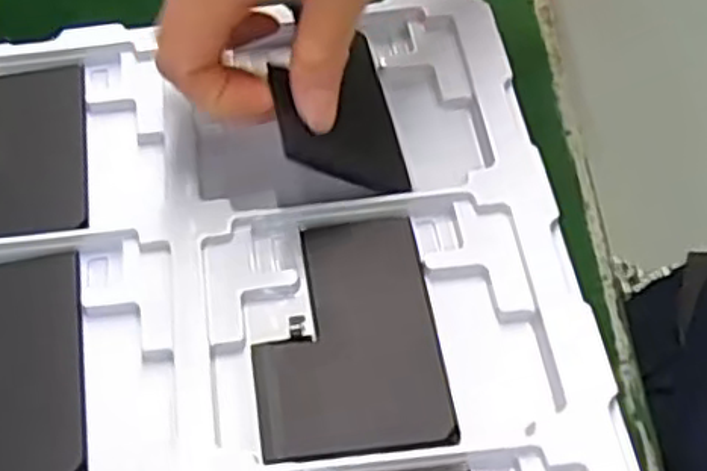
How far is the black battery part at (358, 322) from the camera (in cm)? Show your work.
Edges: (353, 221), (353, 456)
Physical size: about 8.5 cm
Size in pixels = 456 - 221 = 235 px
Focal length: about 870 px
Depth = focal length * physical size / size in pixels = 870 * 8.5 / 235 = 31.5 cm
